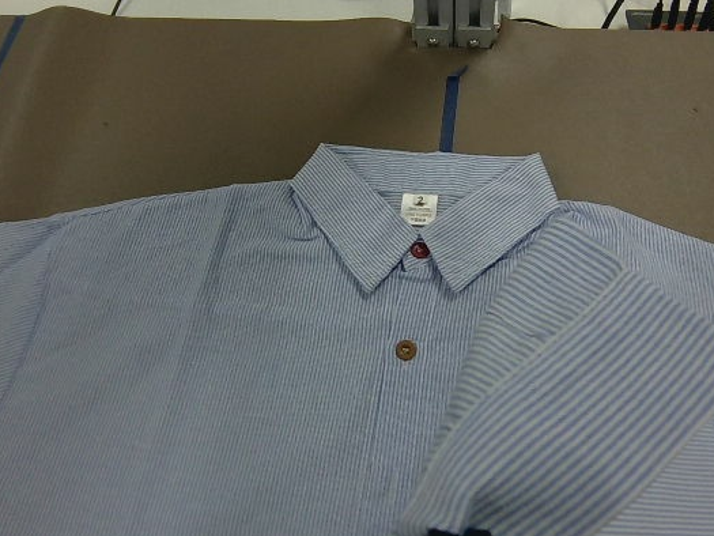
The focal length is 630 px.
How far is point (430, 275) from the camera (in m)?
0.425
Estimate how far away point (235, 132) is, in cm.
49.3
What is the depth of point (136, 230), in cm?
45.8
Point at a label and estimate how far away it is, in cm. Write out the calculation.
Position in the image: (418, 207)
Edges: (401, 209), (436, 211)
Size in the image = √((436 − 401)² + (211 − 209)²) = 35 px
Real size ≈ 2.5 cm
Depth = focal length × real size / size in the image = 630 × 2.5 / 35 = 45.0 cm
